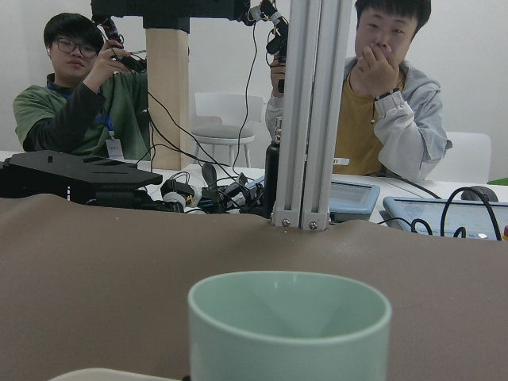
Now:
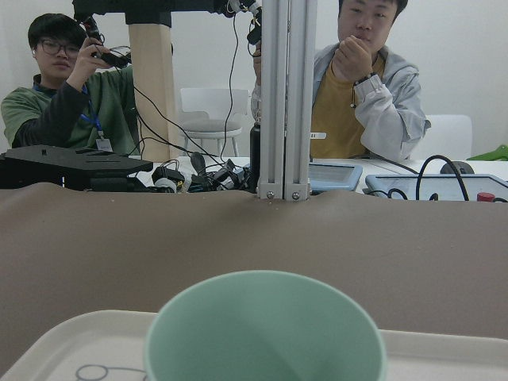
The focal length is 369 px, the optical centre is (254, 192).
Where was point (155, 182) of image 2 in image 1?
[164, 196]
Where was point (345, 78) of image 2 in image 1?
[364, 93]
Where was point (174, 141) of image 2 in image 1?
[185, 149]
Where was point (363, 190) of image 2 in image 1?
[381, 212]
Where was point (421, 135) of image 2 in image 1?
[442, 155]
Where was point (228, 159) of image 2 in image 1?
[241, 173]
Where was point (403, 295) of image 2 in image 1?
[438, 364]
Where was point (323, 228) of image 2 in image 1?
[344, 266]
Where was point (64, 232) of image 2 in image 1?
[62, 255]
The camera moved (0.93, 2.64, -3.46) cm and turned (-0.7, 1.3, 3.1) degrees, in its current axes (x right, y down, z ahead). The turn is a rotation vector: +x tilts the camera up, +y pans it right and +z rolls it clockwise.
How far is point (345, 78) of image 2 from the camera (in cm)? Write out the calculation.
In image 1: (364, 93)
Lens distortion: small
Without the rotation = (364, 93) rotated by (0.7, -1.3, -3.1) degrees = (350, 83)
Parallax in x = 350 - 345 = 5 px, too small to triangulate
Estimated depth ≈ 113.3 cm
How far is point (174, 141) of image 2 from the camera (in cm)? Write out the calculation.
In image 1: (185, 149)
Lens distortion: small
Without the rotation = (185, 149) rotated by (0.7, -1.3, -3.1) degrees = (174, 148)
Parallax in y = 148 - 141 = 7 px, too small to triangulate
Estimated depth ≈ 117.8 cm
